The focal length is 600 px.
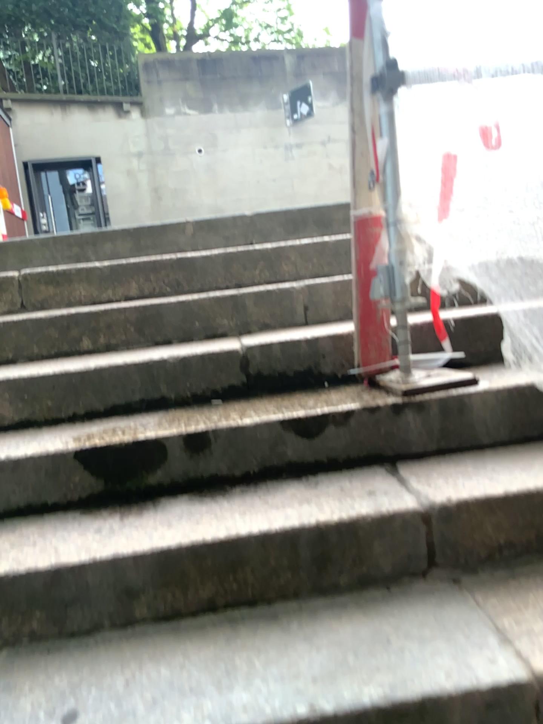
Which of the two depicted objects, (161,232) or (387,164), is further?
(161,232)

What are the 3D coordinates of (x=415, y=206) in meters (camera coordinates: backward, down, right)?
(-1.70, -0.42, 0.41)

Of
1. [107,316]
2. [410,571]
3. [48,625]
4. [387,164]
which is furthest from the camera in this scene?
[107,316]

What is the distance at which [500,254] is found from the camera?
1342 mm

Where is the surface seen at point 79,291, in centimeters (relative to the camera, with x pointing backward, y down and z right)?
(-231, -24, -74)

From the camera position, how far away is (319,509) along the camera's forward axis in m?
1.35

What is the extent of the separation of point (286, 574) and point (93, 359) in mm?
959

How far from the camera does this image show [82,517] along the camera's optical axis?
1.46m

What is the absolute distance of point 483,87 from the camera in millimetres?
1318

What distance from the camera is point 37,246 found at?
272cm

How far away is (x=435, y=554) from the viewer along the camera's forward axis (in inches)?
54.5

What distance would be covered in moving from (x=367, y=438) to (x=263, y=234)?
124 centimetres

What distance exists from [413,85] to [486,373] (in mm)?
856

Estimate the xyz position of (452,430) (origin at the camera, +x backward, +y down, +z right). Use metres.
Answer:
(-1.67, 0.21, 0.51)

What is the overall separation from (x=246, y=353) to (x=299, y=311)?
1.21ft

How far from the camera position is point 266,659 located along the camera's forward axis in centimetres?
112

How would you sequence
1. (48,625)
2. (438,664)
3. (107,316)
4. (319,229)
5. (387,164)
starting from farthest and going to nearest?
(319,229) > (107,316) > (387,164) > (48,625) > (438,664)

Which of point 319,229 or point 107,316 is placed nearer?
point 107,316

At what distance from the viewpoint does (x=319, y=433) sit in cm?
167

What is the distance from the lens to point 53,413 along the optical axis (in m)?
1.90

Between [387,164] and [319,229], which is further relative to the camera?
[319,229]

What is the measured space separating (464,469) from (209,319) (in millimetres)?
1045

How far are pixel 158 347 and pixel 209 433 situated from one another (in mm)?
444
